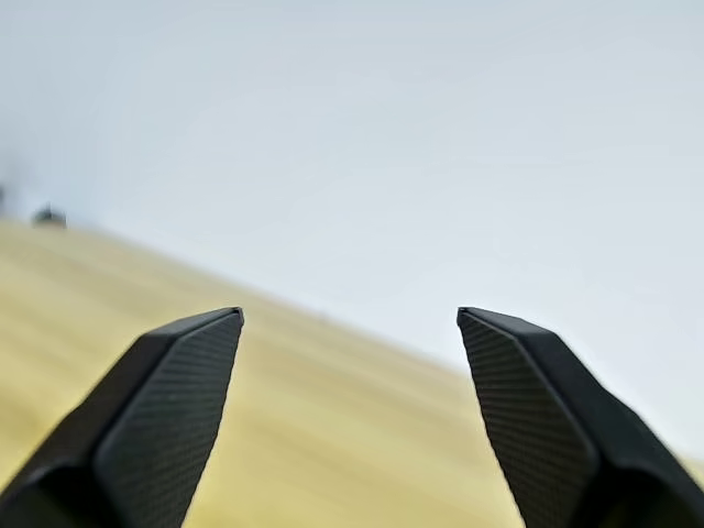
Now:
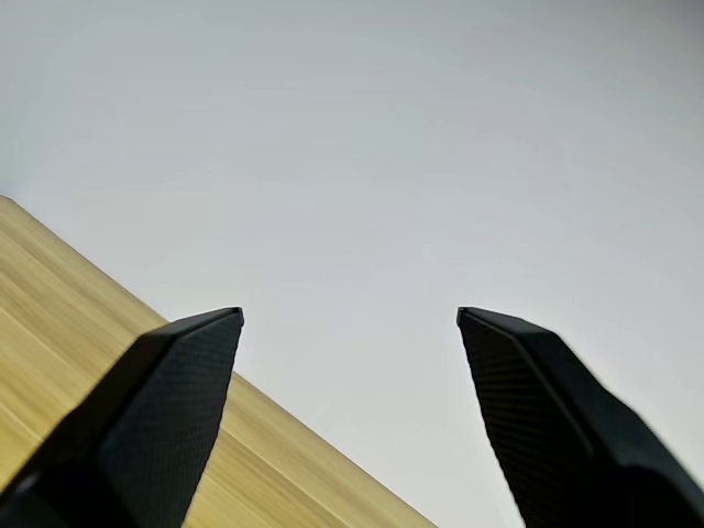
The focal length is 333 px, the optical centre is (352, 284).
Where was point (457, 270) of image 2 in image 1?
[581, 124]
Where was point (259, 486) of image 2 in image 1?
[424, 424]
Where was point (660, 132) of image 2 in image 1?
out of view
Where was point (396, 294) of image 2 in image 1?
[505, 184]
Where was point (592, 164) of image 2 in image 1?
out of view
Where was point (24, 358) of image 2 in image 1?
hidden
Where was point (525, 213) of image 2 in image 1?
[657, 15]
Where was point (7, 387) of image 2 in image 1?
hidden
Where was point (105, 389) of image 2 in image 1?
on the gripper
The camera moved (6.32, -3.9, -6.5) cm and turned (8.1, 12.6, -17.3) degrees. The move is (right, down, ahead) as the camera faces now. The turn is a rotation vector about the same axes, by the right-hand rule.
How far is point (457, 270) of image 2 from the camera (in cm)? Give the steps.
Same point in image 1: (581, 124)
Lens distortion: small
With the camera's turn undone = (581, 124) rotated by (-8.1, -12.6, 17.3) degrees = (504, 245)
Disparity in x = 504 - 457 = 47 px
Pixels from centre = 504 - 352 = 152 px
Depth = (focal length * move right - pixels from centre * move ahead) / disparity = (333 * 6.32 - 152 * (-6.5)) / 47 = (2104.56 - (-988)) / 47 = 3092.56 / 47 = 65.8 cm
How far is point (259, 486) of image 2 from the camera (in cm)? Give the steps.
Same point in image 1: (424, 424)
Lens distortion: small
With the camera's turn undone = (424, 424) rotated by (-8.1, -12.6, 17.3) degrees = (298, 486)
Disparity in x = 298 - 259 = 39 px
Pixels from centre = 298 - 352 = -54 px
Depth = (focal length * move right - pixels from centre * move ahead) / disparity = (333 * 6.32 - (-54) * (-6.5)) / 39 = (2104.56 - 351) / 39 = 1753.56 / 39 = 45.0 cm
